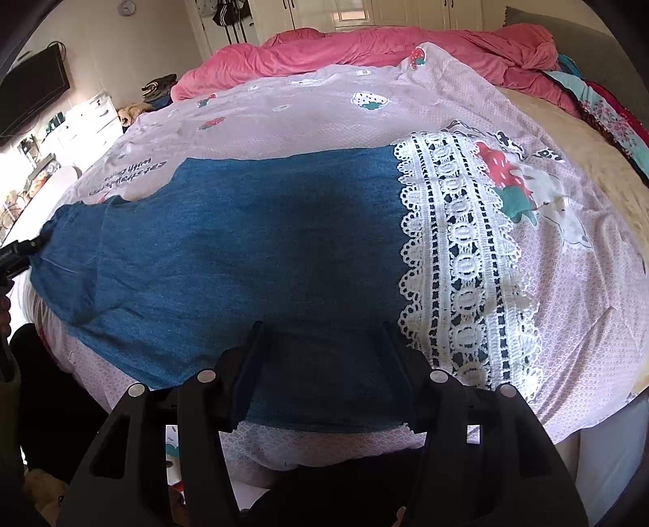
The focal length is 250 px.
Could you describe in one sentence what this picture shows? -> A blue garment with a wide white lace trim is spread out on a bed with patterned pale bedding, with black gripper parts in the foreground and bedroom furniture behind.
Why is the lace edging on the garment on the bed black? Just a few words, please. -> It's actually white lace.
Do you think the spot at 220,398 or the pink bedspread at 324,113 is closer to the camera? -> The spot at 220,398.
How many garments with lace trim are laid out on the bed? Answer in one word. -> One
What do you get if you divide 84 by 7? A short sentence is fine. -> 84 divided by 7 is 12.
